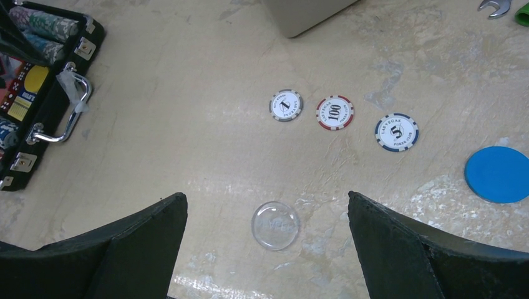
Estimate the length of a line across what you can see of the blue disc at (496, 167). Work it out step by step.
Physical size ≈ 5.0 cm
Opposite edges: (496, 146), (496, 202)
Apparent size = 202 - 146 = 56 px
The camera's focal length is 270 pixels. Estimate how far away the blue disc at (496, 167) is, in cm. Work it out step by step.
Depth = focal length × physical size / apparent size = 270 × 5.0 / 56 = 24.1 cm
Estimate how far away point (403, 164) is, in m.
0.26
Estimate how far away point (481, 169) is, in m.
0.24
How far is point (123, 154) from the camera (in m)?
0.38
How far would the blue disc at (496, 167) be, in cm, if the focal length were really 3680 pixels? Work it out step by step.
Depth = focal length × physical size / apparent size = 3680 × 5.0 / 56 = 328.6 cm
